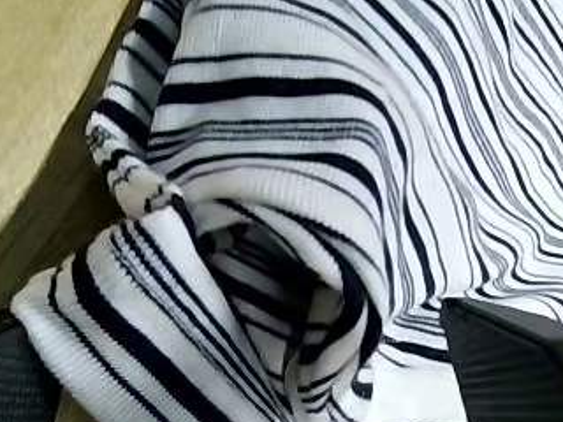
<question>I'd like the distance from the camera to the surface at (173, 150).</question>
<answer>~99 mm</answer>
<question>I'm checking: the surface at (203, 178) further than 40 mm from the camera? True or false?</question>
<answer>true</answer>
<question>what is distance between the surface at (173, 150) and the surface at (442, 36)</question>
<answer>~95 mm</answer>
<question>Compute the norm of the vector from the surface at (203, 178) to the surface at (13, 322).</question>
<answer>~38 mm</answer>
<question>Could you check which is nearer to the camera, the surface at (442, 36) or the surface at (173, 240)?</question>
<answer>the surface at (173, 240)</answer>
